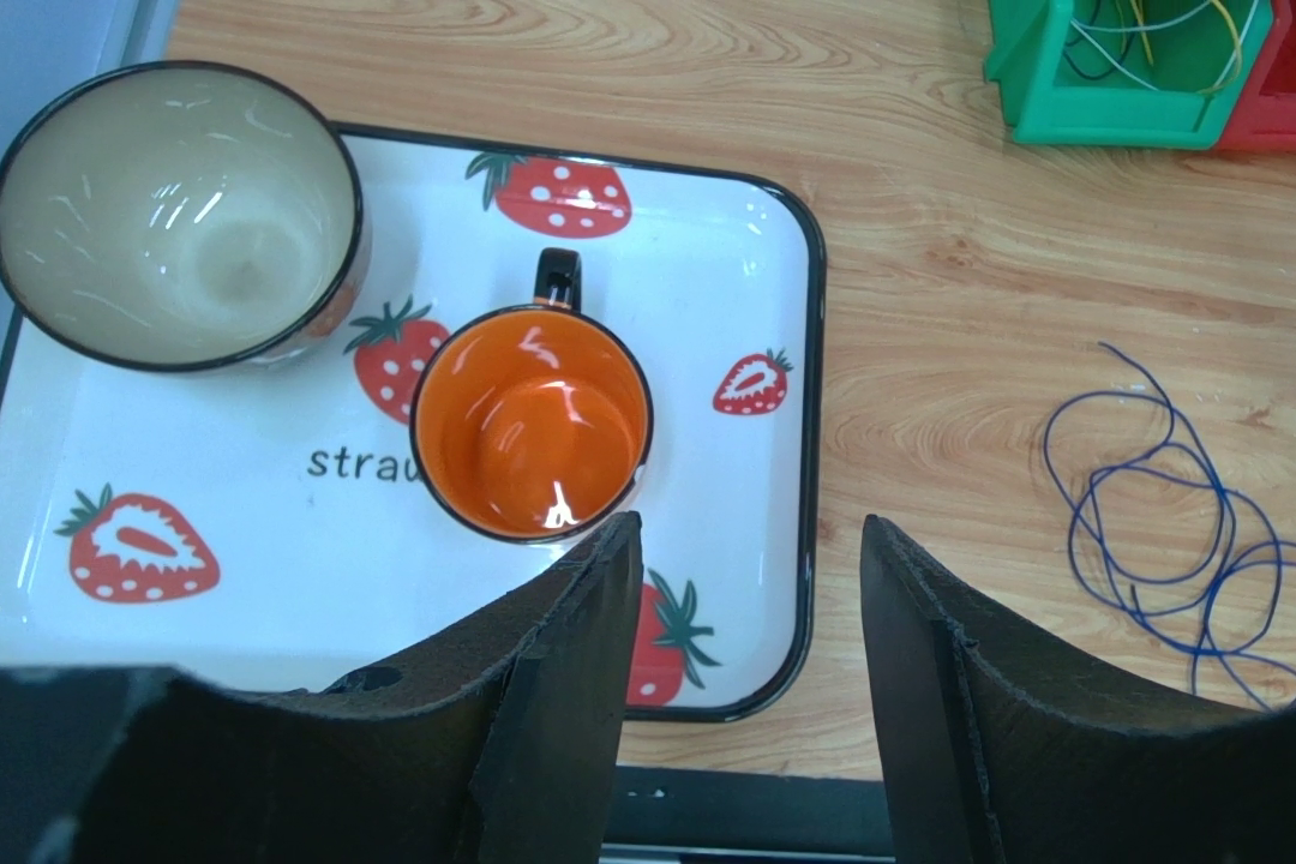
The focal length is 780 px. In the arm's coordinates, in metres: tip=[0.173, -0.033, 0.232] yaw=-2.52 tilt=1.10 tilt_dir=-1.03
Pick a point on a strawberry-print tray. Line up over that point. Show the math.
Strawberry-print tray: at (219, 535)
Where the gripper would land: (681, 583)
Gap right in the image ≈ -0.204 m
Gap up in the image ≈ 0.017 m
Image right, in the arm's axes = (cos(yaw), sin(yaw)) = (cos(-2.52), sin(-2.52)) = (-0.813, -0.582)
Image up, in the arm's axes = (-sin(yaw), cos(yaw)) = (0.582, -0.813)
Move = gap right × image right + gap up × image up = -0.204 × (-0.813, -0.582) + 0.017 × (0.582, -0.813) = (0.176, 0.105) m
Target = tip + move = (0.173, -0.033) + (0.176, 0.105) = (0.349, 0.072) m
Length of the move = √(0.176² + 0.105²) = 0.205 m
Lined up before moving (within 0.02 m)? 0.205 ≥ 0.02, so no
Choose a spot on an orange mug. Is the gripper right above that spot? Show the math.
Orange mug: at (533, 400)
Where the gripper would land: (681, 583)
Gap right in the image ≈ -0.072 m
Gap up in the image ≈ 0.082 m
Image right, in the arm's axes = (cos(yaw), sin(yaw)) = (cos(-2.52), sin(-2.52)) = (-0.813, -0.582)
Image up, in the arm's axes = (-sin(yaw), cos(yaw)) = (0.582, -0.813)
Move = gap right × image right + gap up × image up = -0.072 × (-0.813, -0.582) + 0.082 × (0.582, -0.813) = (0.106, -0.025) m
Target = tip + move = (0.173, -0.033) + (0.106, -0.025) = (0.279, -0.058) m
Length of the move = √(0.106² + (-0.025)²) = 0.109 m
Lined up (within 0.02 m)? 0.109 ≥ 0.02, so no
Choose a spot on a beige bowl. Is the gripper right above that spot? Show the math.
Beige bowl: at (175, 235)
Where the gripper would land: (681, 583)
Gap right in the image ≈ -0.226 m
Gap up in the image ≈ 0.143 m
Image right, in the arm's axes = (cos(yaw), sin(yaw)) = (cos(-2.52), sin(-2.52)) = (-0.813, -0.582)
Image up, in the arm's axes = (-sin(yaw), cos(yaw)) = (0.582, -0.813)
Move = gap right × image right + gap up × image up = -0.226 × (-0.813, -0.582) + 0.143 × (0.582, -0.813) = (0.267, 0.015) m
Target = tip + move = (0.173, -0.033) + (0.267, 0.015) = (0.440, -0.018) m
Length of the move = √(0.267² + 0.015²) = 0.267 m
Lined up (within 0.02 m)? 0.267 ≥ 0.02, so no
